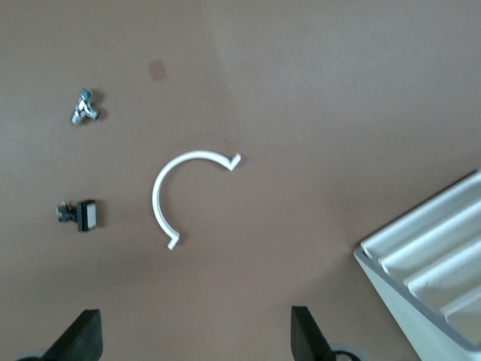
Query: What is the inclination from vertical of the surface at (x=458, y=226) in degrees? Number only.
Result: 69
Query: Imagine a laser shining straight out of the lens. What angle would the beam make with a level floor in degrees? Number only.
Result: 80
